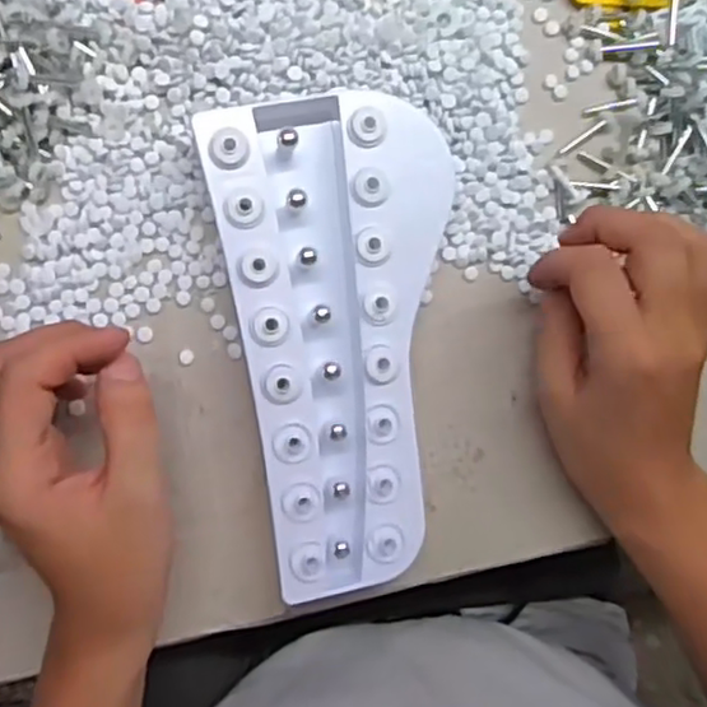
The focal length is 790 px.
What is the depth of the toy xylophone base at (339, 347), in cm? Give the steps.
Edges: (307, 95), (398, 577)
Physical span ≈ 23.9 cm
Span in the image = sqrt((398 - 307)^2 + (577 - 95)^2) = 491 px
Depth = focal length * physical span / span in the image = 790 * 23.9 / 491 = 38.5 cm
